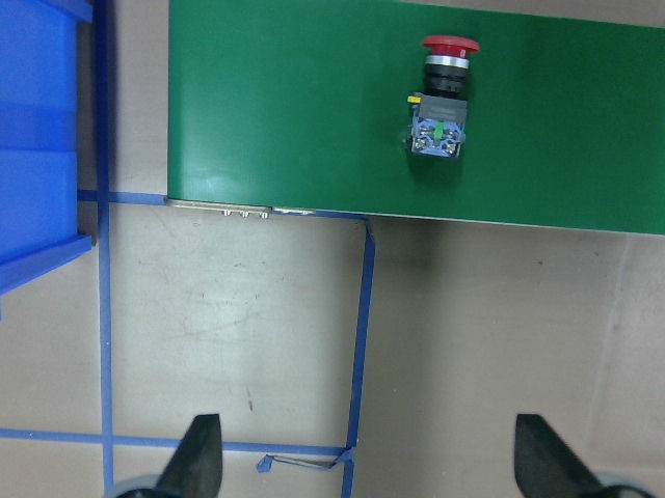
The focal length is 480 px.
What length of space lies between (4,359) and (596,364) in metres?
0.566

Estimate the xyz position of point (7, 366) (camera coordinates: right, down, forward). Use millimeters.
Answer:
(-310, 112, 450)

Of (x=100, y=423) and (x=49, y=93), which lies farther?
(x=100, y=423)

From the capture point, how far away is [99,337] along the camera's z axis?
0.447 meters

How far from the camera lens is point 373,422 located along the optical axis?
18.58 inches

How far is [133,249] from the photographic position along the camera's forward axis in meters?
0.433

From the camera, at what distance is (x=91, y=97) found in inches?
16.02

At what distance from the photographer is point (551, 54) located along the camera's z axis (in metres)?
0.343

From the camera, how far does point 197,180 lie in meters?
0.355

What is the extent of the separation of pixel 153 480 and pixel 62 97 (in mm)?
365

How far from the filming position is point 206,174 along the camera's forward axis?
355 mm

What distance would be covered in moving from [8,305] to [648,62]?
56.6 centimetres

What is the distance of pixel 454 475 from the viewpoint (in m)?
0.486

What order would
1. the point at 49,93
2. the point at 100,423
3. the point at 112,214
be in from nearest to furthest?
the point at 49,93 → the point at 112,214 → the point at 100,423

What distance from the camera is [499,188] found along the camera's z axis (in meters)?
0.360

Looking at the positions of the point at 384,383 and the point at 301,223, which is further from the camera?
the point at 384,383

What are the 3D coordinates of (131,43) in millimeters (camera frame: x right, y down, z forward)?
(-171, -171, 400)

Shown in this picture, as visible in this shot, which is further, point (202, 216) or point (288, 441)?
point (288, 441)

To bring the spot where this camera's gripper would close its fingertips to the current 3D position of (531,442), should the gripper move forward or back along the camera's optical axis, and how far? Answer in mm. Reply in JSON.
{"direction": "back", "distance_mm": 27}

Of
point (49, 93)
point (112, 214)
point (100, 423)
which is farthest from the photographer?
point (100, 423)

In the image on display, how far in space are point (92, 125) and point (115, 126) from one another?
0.019 m

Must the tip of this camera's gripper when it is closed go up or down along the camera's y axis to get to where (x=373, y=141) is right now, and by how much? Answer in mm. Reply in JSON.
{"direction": "up", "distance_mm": 137}

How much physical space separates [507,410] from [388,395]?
0.120 m

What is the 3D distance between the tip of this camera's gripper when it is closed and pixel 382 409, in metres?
0.326

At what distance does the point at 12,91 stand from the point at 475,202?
32.5 cm

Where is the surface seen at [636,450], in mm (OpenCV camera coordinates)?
(305, 207, 488)

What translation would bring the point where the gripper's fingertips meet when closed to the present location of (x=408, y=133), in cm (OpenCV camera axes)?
(4.0, -14.2, 19.0)
